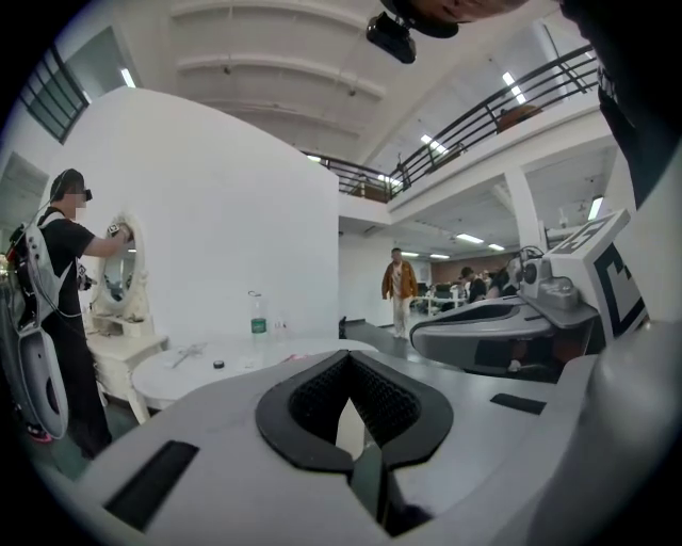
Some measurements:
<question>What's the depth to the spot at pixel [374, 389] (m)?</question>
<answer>0.079 m</answer>
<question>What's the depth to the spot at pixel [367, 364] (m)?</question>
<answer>0.090 m</answer>
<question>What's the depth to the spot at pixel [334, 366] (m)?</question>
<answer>0.091 m</answer>
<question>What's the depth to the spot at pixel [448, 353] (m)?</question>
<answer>0.107 m</answer>
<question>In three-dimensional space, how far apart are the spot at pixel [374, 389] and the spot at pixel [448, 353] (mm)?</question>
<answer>71 mm</answer>
